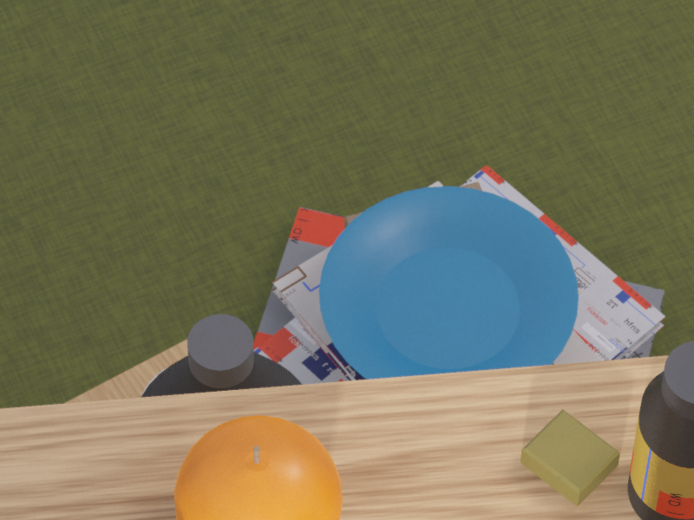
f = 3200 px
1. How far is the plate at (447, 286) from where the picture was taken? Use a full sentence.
In camera coordinates, the plate at (447, 286) has a depth of 1.75 m.
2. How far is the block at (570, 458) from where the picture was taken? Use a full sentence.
In camera coordinates, the block at (570, 458) has a depth of 1.36 m.
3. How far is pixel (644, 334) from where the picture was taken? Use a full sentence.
In camera coordinates, pixel (644, 334) has a depth of 1.79 m.
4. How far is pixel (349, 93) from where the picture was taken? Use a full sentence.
In camera coordinates, pixel (349, 93) has a depth of 1.91 m.
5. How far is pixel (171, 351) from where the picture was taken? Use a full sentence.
In camera coordinates, pixel (171, 351) has a depth of 1.81 m.
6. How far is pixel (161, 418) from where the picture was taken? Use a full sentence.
In camera coordinates, pixel (161, 418) has a depth of 1.38 m.
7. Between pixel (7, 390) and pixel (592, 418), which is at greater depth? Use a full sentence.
Between pixel (592, 418) and pixel (7, 390), the one that lies farther from the camera is pixel (7, 390).
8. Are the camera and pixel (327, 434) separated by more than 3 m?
no
